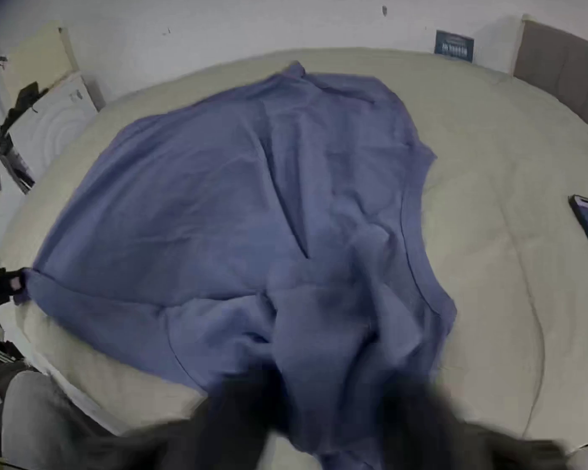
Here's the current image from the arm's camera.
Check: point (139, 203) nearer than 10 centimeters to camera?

No

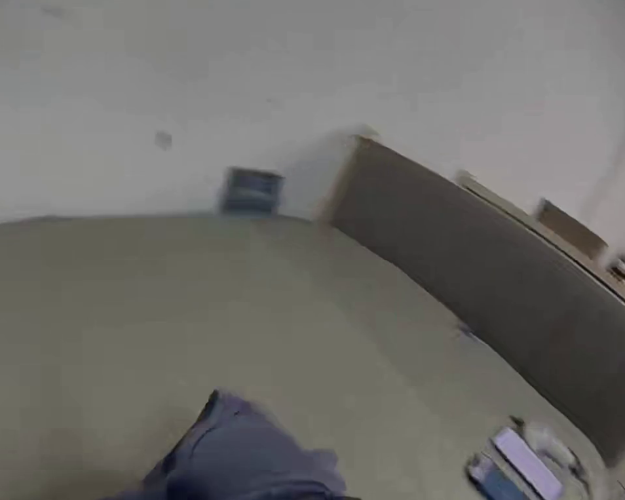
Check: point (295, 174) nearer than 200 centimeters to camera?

Yes

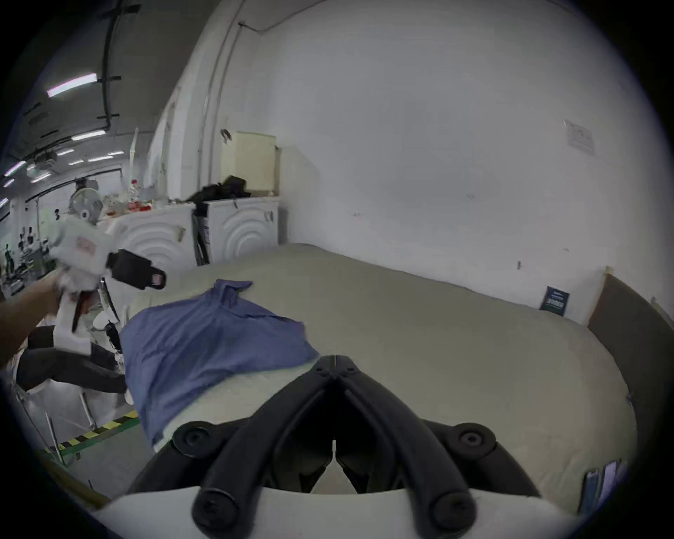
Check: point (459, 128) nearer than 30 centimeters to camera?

No

